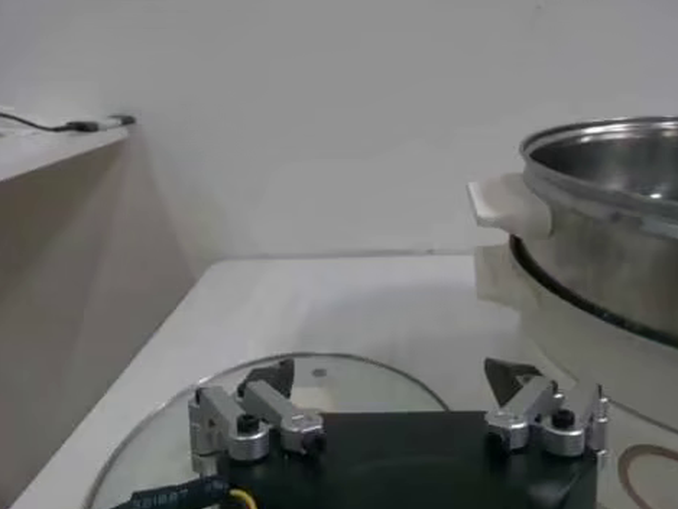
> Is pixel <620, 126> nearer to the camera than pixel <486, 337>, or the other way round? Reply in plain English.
It looks like pixel <620, 126> is nearer.
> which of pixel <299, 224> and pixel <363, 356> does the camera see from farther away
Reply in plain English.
My answer is pixel <299, 224>.
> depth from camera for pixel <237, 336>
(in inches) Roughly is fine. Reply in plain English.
That's 21 in.
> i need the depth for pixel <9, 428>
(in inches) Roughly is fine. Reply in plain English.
I'd say 37 in.
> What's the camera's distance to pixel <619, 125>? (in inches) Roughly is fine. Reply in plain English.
Pixel <619, 125> sits about 16 in away.
